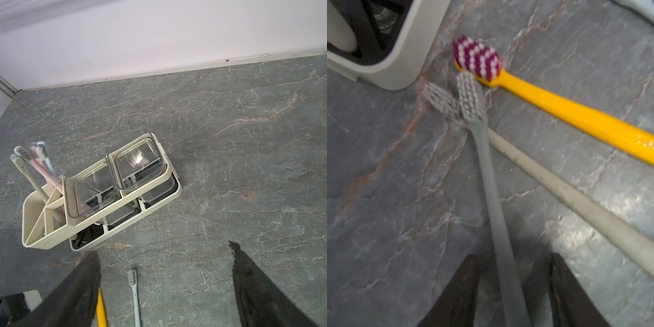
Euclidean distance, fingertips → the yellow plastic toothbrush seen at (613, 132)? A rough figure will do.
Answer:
Roughly 82 mm.
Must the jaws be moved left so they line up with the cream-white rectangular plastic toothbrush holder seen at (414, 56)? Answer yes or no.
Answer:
Yes.
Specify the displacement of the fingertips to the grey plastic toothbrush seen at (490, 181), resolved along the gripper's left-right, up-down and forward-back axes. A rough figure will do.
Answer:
10 mm to the left, 35 mm up, 20 mm forward.
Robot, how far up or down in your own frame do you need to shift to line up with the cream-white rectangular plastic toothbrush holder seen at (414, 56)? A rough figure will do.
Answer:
90 mm up.
